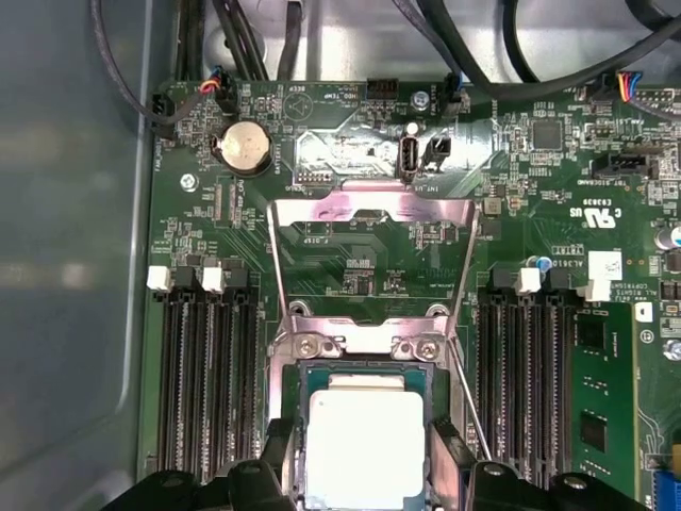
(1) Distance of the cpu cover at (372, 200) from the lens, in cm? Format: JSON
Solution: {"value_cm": 16.5}
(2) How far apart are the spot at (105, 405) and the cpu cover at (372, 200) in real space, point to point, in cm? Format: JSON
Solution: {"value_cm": 12.3}
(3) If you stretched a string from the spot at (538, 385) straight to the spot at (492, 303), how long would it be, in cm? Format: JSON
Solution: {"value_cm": 3.6}
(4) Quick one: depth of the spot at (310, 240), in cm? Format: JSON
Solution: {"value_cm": 17.1}
